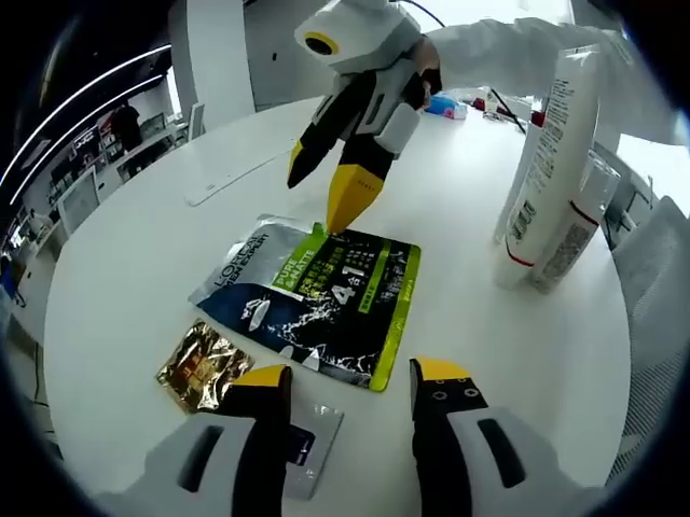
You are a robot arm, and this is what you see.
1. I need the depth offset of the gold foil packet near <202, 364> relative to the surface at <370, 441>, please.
26 millimeters
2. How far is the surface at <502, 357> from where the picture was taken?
117 millimeters
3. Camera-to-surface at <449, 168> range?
301 millimeters
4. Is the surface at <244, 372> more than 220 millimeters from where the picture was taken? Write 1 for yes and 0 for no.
0
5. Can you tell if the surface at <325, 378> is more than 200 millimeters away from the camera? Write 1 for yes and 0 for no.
0
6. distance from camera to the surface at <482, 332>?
131 millimeters
